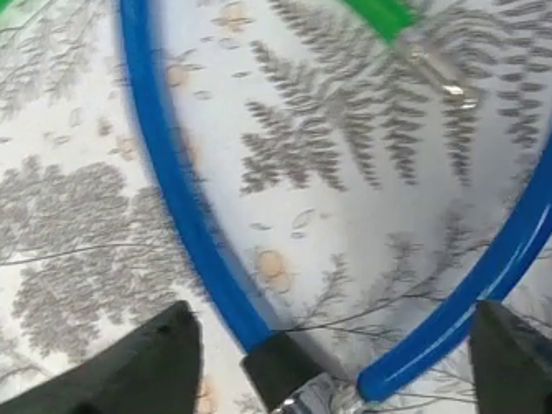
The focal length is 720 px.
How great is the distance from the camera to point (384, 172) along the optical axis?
234mm

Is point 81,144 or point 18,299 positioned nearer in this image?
point 81,144

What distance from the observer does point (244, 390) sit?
0.891ft

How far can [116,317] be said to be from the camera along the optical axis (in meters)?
0.302

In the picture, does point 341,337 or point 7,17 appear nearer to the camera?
point 341,337

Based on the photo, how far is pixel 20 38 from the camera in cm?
31.3

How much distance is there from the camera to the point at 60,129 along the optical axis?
30.7 centimetres

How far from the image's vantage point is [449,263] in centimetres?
22.6

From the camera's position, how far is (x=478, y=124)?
8.54 inches

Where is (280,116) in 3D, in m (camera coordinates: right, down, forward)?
(0.002, -0.032, 0.253)

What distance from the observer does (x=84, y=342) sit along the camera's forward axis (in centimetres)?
31.2

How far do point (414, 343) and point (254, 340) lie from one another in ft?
0.214

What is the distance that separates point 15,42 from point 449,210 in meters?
0.202

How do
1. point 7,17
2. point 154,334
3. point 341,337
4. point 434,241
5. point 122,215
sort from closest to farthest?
point 154,334, point 434,241, point 341,337, point 122,215, point 7,17

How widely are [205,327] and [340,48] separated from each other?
0.384 ft

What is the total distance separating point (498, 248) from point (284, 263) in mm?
83

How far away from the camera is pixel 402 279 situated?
235 millimetres

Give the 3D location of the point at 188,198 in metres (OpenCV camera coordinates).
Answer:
(-0.031, -0.003, 0.266)

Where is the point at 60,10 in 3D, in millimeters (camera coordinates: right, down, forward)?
(-87, -80, 300)

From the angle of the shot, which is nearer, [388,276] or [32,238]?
[388,276]

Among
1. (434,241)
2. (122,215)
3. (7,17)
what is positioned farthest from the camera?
(7,17)

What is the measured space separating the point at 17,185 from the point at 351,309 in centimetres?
16.6

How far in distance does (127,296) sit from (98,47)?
0.330 feet
